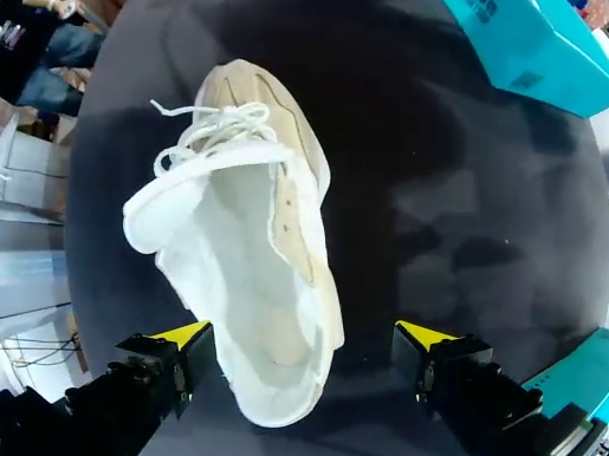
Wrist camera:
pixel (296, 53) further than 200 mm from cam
Yes.

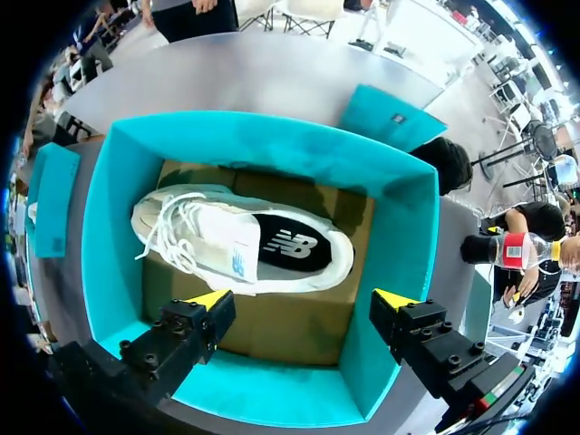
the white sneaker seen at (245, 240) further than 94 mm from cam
Yes.

